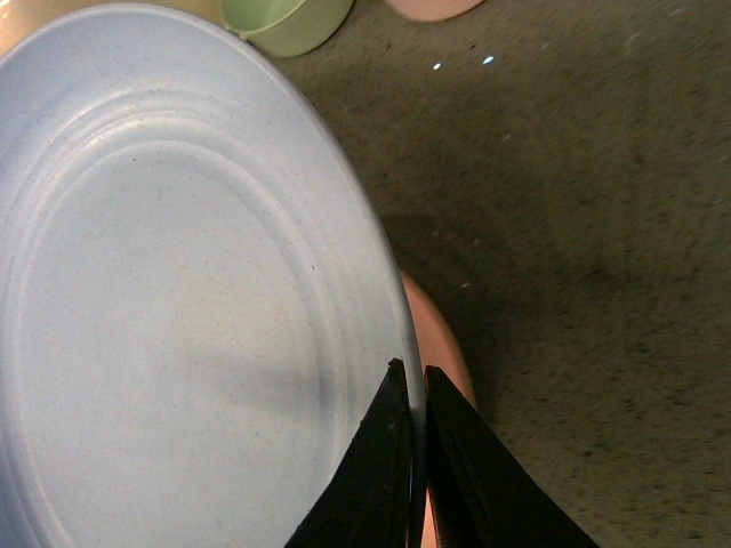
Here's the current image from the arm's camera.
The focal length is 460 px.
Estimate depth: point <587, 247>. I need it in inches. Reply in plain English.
Along the camera's viewing axis, point <587, 247> is 8.8 in out.

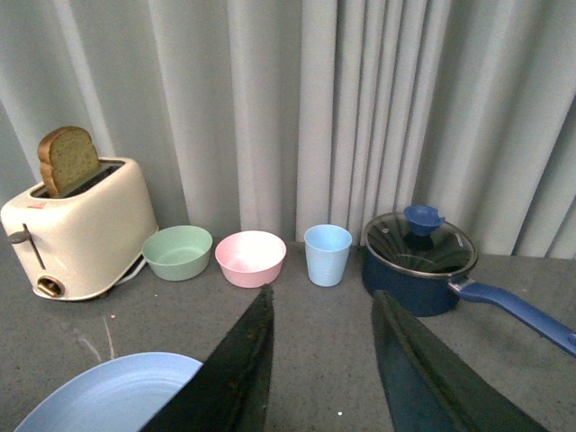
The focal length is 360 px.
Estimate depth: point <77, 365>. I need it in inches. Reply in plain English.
Along the camera's viewing axis, point <77, 365> is 17.9 in out.

